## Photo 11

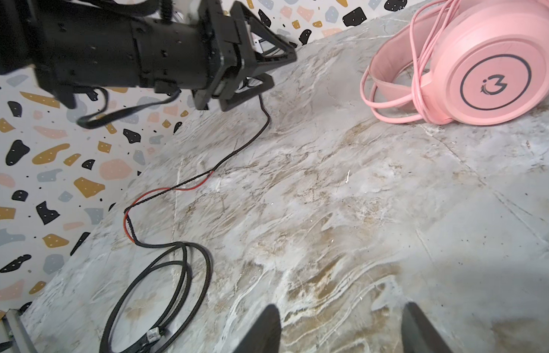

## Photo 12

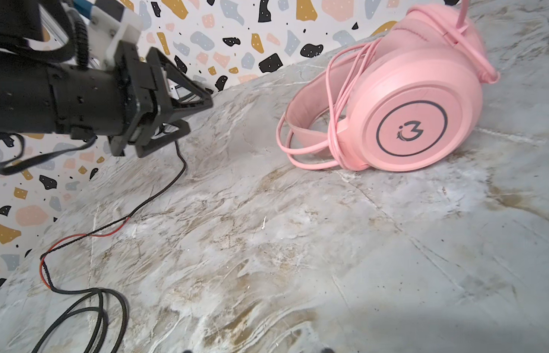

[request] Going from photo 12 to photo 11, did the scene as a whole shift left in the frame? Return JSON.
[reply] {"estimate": "no"}
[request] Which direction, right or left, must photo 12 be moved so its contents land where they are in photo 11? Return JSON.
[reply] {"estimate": "right"}
